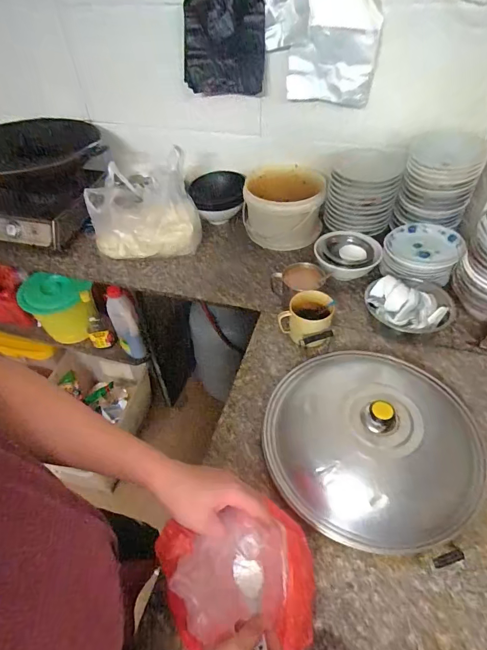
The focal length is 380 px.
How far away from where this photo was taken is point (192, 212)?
115.2cm

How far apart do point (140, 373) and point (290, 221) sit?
3.041 ft

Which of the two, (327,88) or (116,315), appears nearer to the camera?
(327,88)

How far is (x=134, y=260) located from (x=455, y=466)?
3.085 ft

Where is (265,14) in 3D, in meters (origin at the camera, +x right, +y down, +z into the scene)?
(0.052, -0.737, 0.952)

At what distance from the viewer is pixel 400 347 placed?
0.88m

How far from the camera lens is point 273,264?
110.7cm

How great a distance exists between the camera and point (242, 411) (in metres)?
0.79

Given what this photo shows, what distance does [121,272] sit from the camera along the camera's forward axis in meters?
1.13

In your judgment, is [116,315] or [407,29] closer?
[407,29]

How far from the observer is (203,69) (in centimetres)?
108.7

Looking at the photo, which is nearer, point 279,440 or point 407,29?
point 279,440

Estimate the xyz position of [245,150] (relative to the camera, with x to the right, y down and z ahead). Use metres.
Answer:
(0.003, -0.565, 1.271)

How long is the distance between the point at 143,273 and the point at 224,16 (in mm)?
658

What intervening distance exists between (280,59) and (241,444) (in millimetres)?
955

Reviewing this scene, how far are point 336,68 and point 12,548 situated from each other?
1132 millimetres

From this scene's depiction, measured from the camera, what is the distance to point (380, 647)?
52.0 centimetres

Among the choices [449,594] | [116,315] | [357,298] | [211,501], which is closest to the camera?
[211,501]

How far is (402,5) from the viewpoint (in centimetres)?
91.7

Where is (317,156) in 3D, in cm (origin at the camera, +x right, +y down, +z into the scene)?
(22.4, -51.6, 121.1)

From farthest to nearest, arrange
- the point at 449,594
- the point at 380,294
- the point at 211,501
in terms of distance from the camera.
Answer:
the point at 380,294 > the point at 449,594 > the point at 211,501

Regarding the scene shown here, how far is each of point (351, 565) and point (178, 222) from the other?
0.92 m

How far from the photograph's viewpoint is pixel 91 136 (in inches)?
51.23
